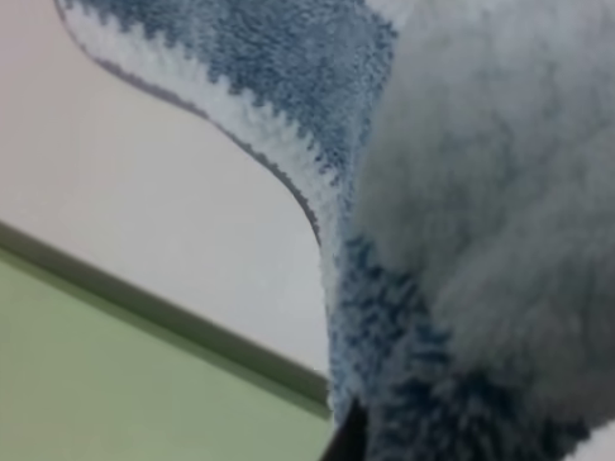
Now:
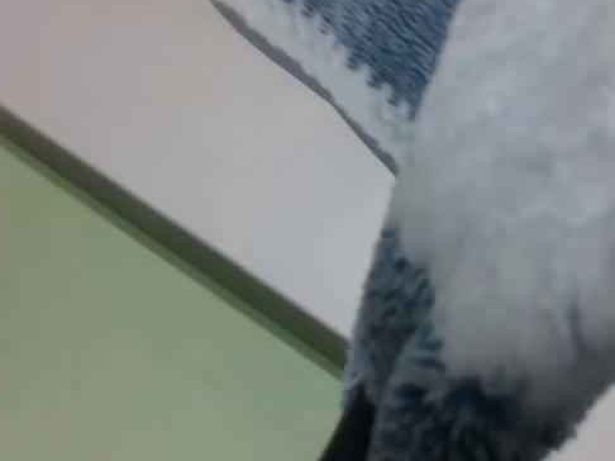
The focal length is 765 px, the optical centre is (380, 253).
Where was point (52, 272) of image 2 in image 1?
[1, 326]
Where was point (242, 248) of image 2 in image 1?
[156, 276]
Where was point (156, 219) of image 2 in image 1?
[76, 262]
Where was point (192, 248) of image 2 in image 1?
[114, 283]
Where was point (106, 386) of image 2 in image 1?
[71, 422]
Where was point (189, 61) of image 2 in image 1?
[69, 112]
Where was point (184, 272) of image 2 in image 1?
[110, 307]
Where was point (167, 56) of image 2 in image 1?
[50, 111]
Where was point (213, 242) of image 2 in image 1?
[130, 275]
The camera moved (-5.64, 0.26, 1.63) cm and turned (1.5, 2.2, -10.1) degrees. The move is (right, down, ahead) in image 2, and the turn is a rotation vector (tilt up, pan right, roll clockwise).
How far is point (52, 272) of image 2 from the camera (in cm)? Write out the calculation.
In image 1: (1, 326)
Lens distortion: small
Without the rotation = (1, 326) rotated by (-1.5, -2.2, 10.1) degrees = (-46, 276)
Shift in x = -46 - 52 = -98 px
Pixels from centre = -46 - 380 = -426 px
Depth = (focal length × move right - pixels from centre × move ahead) / shift = (765 × (-5.64) - (-426) × 1.63) / (-98) = (-4314.6 - (-694.38)) / (-98) = -3620.22 / (-98) = 36.9 cm
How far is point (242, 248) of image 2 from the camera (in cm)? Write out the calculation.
In image 1: (156, 276)
Lens distortion: small
Without the rotation = (156, 276) rotated by (-1.5, -2.2, 10.1) degrees = (121, 254)
Shift in x = 121 - 242 = -121 px
Pixels from centre = 121 - 380 = -259 px
Depth = (focal length × move right - pixels from centre × move ahead) / shift = (765 × (-5.64) - (-259) × 1.63) / (-121) = (-4314.6 - (-422.17)) / (-121) = -3892.43 / (-121) = 32.2 cm
